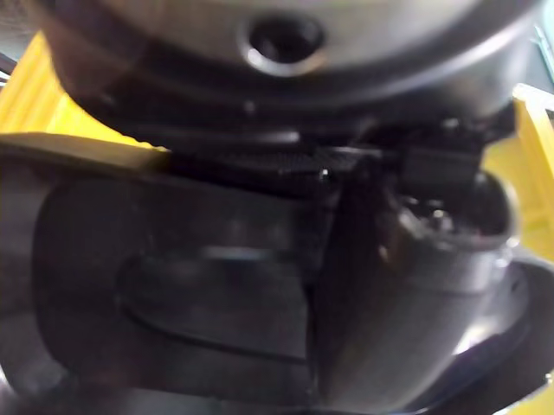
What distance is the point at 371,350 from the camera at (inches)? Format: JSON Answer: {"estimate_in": 2.4}
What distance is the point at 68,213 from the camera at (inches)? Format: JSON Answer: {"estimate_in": 3.9}
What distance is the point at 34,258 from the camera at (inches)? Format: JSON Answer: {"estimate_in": 4.2}
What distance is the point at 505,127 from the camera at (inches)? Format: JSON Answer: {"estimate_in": 1.8}
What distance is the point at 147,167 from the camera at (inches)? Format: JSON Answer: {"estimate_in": 3.6}
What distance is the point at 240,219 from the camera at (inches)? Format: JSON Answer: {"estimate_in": 3.8}
